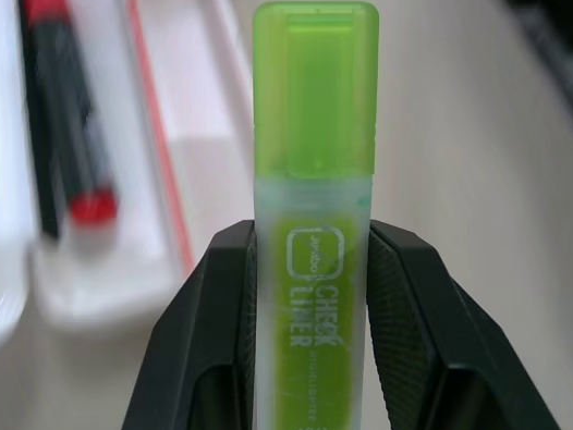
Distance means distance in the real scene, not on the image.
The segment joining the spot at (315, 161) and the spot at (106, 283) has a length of 10 centimeters.
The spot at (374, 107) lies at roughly 9 centimeters from the camera.
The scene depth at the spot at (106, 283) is 15 centimeters.
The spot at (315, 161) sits 9 centimeters from the camera.
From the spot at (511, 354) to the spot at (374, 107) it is 5 centimeters.
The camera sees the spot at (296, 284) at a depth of 9 centimeters.
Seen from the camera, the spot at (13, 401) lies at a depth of 14 centimeters.
